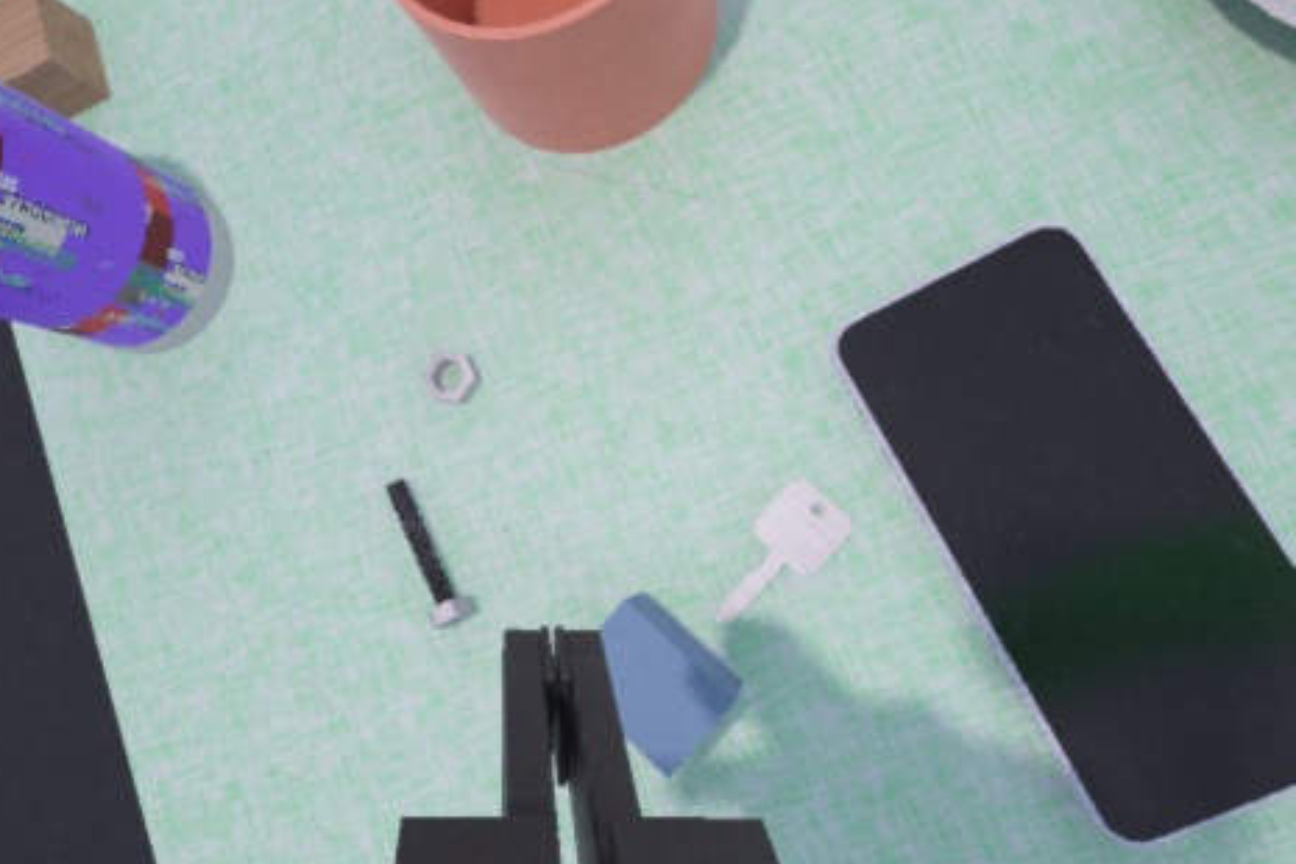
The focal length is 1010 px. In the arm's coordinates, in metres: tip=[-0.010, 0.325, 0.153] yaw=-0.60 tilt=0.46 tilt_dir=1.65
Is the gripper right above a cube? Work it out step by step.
Cube: pixel (37, 48)
Going straight down, the gripper lands at: (674, 604)
Error right in the picture ≈ -0.221 m
Error up in the picture ≈ 0.193 m
Picture right, in the arm's axes = (cos(yaw), sin(yaw)) = (cos(-0.60), sin(-0.60)) = (0.825, -0.565)
Picture up, in the arm's axes = (-sin(yaw), cos(yaw)) = (0.565, 0.825)
Move = error right * picture right + error up * picture up = -0.221 * (0.825, -0.565) + 0.193 * (0.565, 0.825) = (-0.073, 0.284) m
Goal = tip + move = (-0.010, 0.325) + (-0.073, 0.284) = (-0.083, 0.609) m
Distance to move = sqrt((-0.073)^2 + 0.284^2) = 0.293 m
Lined up (within 0.02 m)? 0.293 >= 0.02, so no
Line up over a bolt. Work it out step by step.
Bolt: pixel (427, 558)
Going straight down, the gripper lands at: (674, 604)
Error right in the picture ≈ -0.077 m
Error up in the picture ≈ 0.013 m
Picture right, in the arm's axes = (cos(yaw), sin(yaw)) = (cos(-0.60), sin(-0.60)) = (0.825, -0.565)
Picture up, in the arm's axes = (-sin(yaw), cos(yaw)) = (0.565, 0.825)
Move = error right * picture right + error up * picture up = -0.077 * (0.825, -0.565) + 0.013 * (0.565, 0.825) = (-0.056, 0.054) m
Goal = tip + move = (-0.010, 0.325) + (-0.056, 0.054) = (-0.066, 0.379) m
Distance to move = sqrt((-0.056)^2 + 0.054^2) = 0.078 m
Lined up to begin with (within 0.02 m)? 0.078 >= 0.02, so no
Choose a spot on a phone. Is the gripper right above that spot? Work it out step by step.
Phone: pixel (1088, 530)
Going straight down, the gripper lands at: (674, 604)
Error right in the picture ≈ 0.114 m
Error up in the picture ≈ 0.023 m
Picture right, in the arm's axes = (cos(yaw), sin(yaw)) = (cos(-0.60), sin(-0.60)) = (0.825, -0.565)
Picture up, in the arm's axes = (-sin(yaw), cos(yaw)) = (0.565, 0.825)
Move = error right * picture right + error up * picture up = 0.114 * (0.825, -0.565) + 0.023 * (0.565, 0.825) = (0.107, -0.045) m
Goal = tip + move = (-0.010, 0.325) + (0.107, -0.045) = (0.097, 0.280) m
Distance to move = sqrt(0.107^2 + (-0.045)^2) = 0.116 m
Lined up (within 0.02 m)? 0.116 >= 0.02, so no
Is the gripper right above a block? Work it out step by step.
Block: pixel (664, 681)
Going straight down, the gripper lands at: (674, 604)
Error right in the picture ≈ 0.002 m
Error up in the picture ≈ -0.018 m
Picture right, in the arm's axes = (cos(yaw), sin(yaw)) = (cos(-0.60), sin(-0.60)) = (0.825, -0.565)
Picture up, in the arm's axes = (-sin(yaw), cos(yaw)) = (0.565, 0.825)
Move = error right * picture right + error up * picture up = 0.002 * (0.825, -0.565) + (-0.018) * (0.565, 0.825) = (-0.009, -0.016) m
Goal = tip + move = (-0.010, 0.325) + (-0.009, -0.016) = (-0.019, 0.309) m
Distance to move = sqrt((-0.009)^2 + (-0.016)^2) = 0.018 m
Lined up (within 0.02 m)? 0.018 < 0.02, so yes
